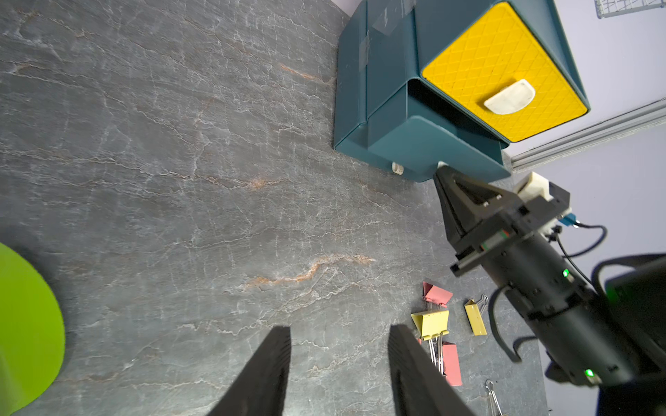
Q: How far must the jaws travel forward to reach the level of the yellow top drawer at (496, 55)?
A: 16.4 centimetres
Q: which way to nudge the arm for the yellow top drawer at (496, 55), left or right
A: Right
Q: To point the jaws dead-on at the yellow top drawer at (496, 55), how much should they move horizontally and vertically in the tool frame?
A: Right: 13.4 centimetres, up: 10.4 centimetres
